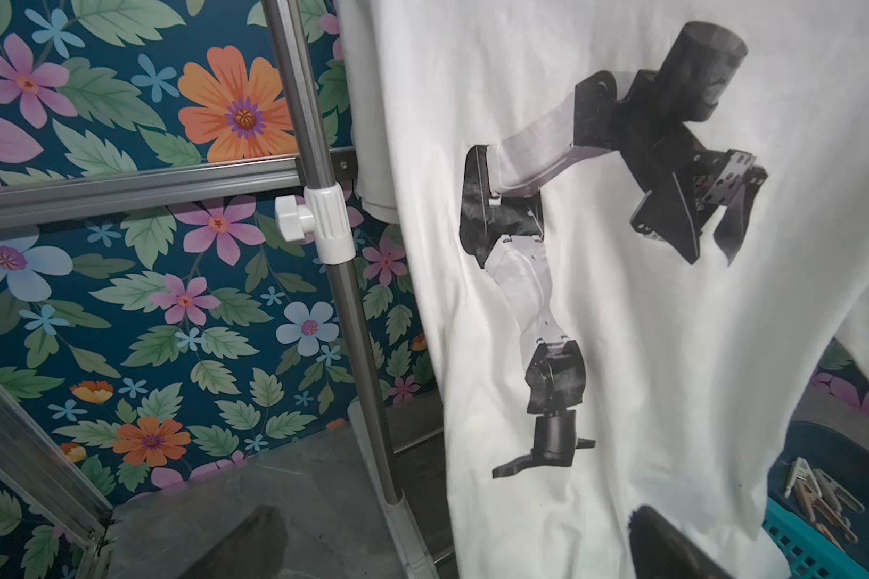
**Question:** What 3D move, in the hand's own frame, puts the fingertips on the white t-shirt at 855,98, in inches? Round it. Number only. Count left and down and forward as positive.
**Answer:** [-9, -4, 7]

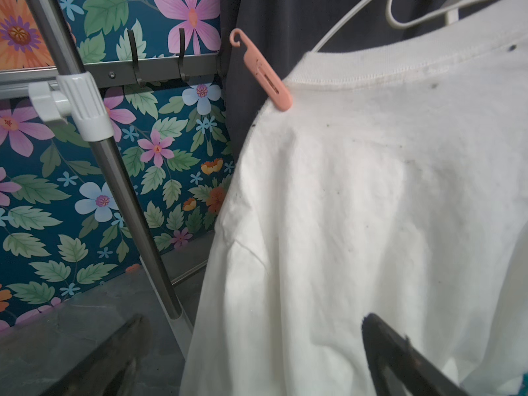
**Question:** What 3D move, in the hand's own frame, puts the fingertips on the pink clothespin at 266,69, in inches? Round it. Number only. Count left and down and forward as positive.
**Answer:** [0, -4, 6]

